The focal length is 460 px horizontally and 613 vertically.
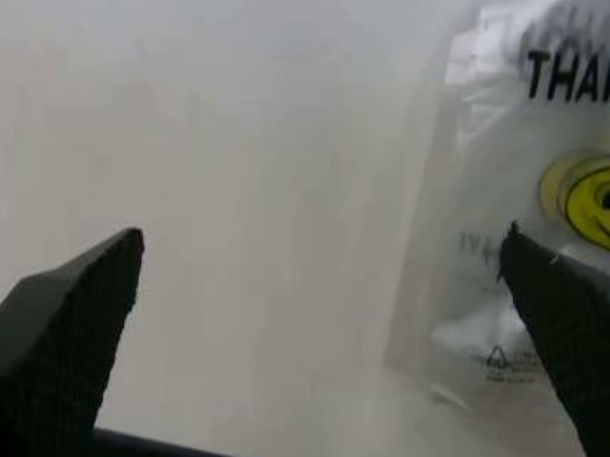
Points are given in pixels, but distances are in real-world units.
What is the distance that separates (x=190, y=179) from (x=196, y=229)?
0.139 ft

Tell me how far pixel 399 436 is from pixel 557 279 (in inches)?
19.12

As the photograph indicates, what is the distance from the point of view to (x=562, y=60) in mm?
398

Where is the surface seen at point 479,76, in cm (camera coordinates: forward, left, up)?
(40.2, -14.6, 9.6)

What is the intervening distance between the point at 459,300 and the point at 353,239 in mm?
114

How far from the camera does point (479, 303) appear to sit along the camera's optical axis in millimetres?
452

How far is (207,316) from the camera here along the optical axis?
53.2 cm

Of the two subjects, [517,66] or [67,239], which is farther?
[67,239]

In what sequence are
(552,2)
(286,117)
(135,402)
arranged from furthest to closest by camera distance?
1. (135,402)
2. (286,117)
3. (552,2)

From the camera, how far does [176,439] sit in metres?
0.58

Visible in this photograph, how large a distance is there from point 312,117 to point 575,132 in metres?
0.23

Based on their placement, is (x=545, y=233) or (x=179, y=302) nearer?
(x=545, y=233)

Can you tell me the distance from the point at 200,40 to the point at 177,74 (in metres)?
0.04

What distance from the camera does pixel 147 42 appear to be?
1.496 feet

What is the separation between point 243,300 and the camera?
52.3 cm

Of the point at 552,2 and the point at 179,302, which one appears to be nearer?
the point at 552,2

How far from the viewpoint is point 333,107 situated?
46.1cm

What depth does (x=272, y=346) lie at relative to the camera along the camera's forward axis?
53.7cm

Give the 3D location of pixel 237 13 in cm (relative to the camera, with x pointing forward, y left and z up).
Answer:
(44.4, 6.4, 15.3)

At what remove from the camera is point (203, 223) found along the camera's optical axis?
0.50 m

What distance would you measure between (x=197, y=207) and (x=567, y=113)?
356 mm

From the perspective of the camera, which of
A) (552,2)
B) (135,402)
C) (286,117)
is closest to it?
(552,2)

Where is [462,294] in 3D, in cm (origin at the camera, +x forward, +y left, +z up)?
(45.0, -14.9, -4.7)
